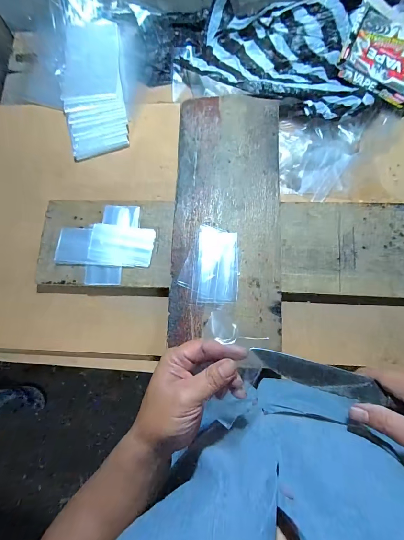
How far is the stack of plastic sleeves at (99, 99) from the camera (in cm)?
57.9
